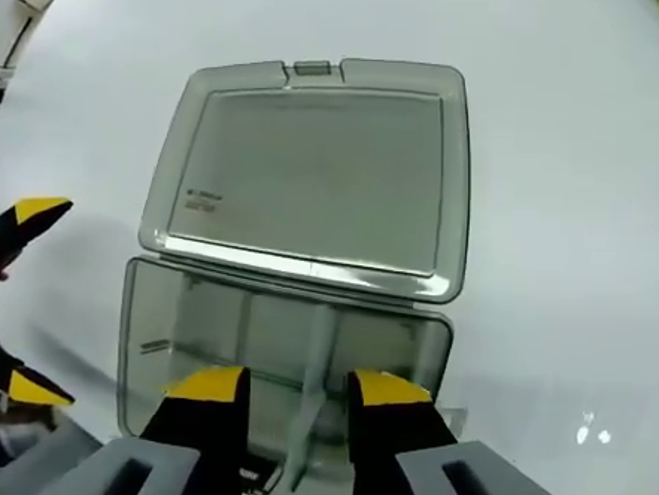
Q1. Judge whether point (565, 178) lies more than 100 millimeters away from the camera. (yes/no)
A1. Yes

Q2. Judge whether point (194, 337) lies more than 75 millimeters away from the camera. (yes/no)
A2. Yes

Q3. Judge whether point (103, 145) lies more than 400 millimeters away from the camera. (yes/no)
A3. No

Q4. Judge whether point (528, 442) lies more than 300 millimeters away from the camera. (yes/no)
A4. No

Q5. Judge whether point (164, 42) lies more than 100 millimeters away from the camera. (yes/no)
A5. Yes

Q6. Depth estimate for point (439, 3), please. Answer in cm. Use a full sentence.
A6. The distance from the camera to point (439, 3) is 17.1 centimeters.

